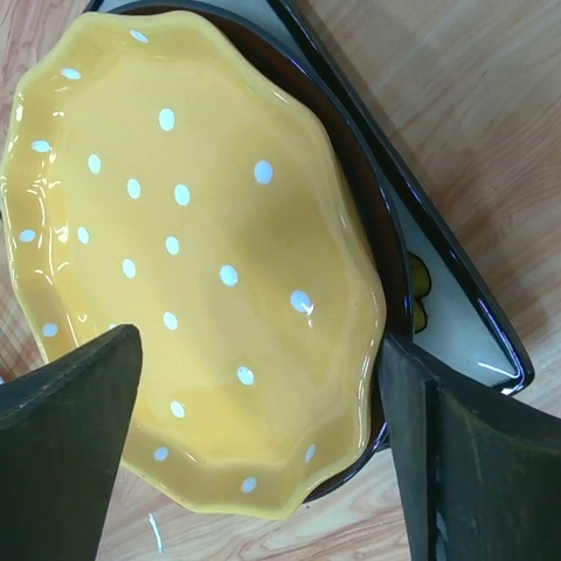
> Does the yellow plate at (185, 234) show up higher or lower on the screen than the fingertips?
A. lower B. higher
B. higher
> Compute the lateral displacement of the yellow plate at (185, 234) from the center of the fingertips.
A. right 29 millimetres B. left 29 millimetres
B. left 29 millimetres
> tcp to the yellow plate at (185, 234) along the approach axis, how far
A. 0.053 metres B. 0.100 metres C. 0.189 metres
A. 0.053 metres
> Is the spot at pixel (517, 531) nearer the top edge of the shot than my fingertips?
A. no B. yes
A. no
